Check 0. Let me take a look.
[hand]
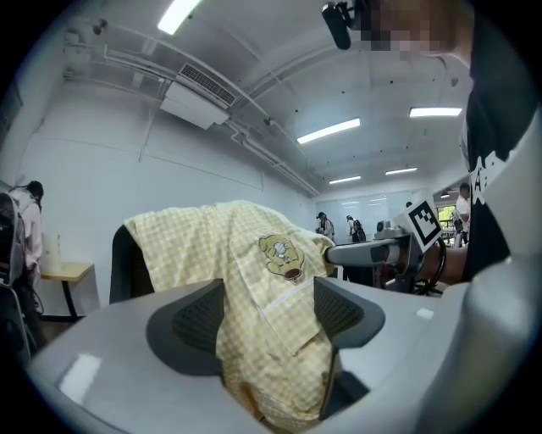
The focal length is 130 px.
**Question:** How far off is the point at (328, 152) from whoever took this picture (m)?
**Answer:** around 3.9 metres

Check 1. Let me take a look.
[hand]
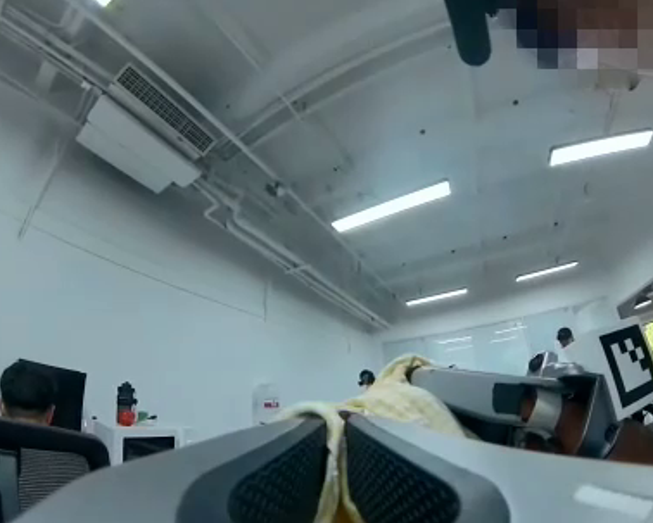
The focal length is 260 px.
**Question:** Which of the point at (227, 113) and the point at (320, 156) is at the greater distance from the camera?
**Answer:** the point at (320, 156)

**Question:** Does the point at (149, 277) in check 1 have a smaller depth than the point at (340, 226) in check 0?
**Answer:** yes

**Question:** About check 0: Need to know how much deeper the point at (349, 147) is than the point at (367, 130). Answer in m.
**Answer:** around 0.8 metres

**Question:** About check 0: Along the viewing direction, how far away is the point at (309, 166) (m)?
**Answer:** around 4.8 metres

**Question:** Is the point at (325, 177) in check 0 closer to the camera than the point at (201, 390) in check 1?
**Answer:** no

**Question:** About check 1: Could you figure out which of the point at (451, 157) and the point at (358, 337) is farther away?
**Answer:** the point at (358, 337)

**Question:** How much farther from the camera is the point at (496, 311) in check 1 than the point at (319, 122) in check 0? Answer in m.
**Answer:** 2.1 metres

